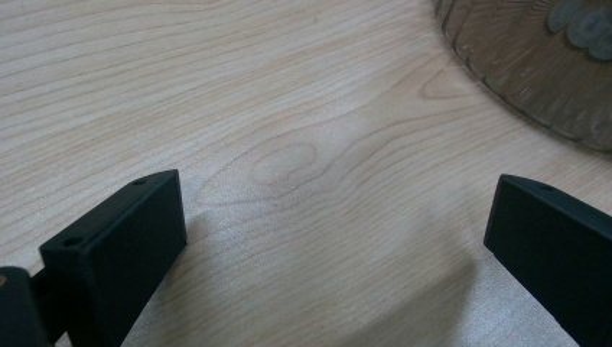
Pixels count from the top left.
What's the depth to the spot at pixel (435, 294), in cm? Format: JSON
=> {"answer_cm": 9.3}
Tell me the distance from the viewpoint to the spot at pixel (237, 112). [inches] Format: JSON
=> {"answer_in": 4.7}
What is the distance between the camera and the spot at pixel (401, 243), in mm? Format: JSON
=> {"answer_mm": 99}
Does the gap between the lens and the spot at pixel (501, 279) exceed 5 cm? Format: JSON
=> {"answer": true}
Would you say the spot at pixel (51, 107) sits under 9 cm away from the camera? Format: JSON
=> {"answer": false}
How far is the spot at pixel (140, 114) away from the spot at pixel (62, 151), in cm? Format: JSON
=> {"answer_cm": 2.8}
